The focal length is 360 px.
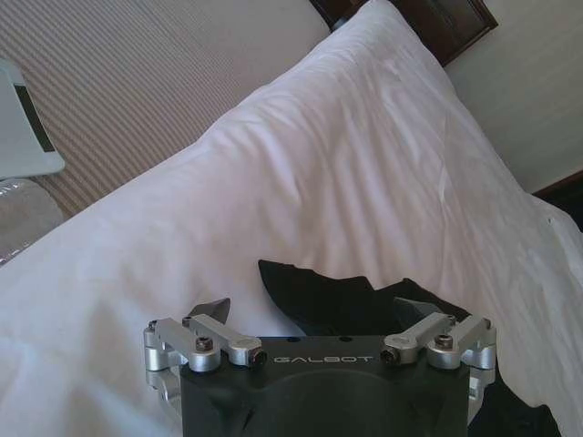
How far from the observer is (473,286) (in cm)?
51.7

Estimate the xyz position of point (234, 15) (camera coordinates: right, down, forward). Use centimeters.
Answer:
(-13.5, -47.9, 81.8)

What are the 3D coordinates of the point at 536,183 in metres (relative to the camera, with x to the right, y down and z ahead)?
(2.276, -0.374, 3.331)

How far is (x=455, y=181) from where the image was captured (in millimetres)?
727

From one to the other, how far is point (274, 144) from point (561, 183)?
3737 mm

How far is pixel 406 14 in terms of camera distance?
251.6cm

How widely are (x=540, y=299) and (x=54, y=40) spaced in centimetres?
96.0

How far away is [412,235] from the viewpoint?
18.02 inches

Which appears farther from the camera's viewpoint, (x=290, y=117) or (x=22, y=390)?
(x=290, y=117)

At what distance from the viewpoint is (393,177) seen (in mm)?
530

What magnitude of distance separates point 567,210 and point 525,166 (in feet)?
1.70

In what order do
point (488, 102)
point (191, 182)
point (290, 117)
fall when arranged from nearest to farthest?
point (191, 182) → point (290, 117) → point (488, 102)

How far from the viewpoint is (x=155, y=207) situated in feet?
0.83

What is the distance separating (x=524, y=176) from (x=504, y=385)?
351.3 cm

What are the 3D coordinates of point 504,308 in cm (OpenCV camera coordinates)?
(34.5, 13.9, 58.4)

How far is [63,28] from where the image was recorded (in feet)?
1.53

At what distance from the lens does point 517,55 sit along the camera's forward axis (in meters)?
2.84

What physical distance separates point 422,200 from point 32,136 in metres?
0.49

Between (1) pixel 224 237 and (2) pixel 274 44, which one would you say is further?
(2) pixel 274 44

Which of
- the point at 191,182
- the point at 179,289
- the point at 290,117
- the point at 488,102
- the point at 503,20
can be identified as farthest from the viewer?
the point at 488,102

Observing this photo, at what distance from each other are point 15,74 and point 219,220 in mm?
318

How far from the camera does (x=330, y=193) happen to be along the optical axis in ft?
1.28

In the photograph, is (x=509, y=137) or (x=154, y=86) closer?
(x=154, y=86)
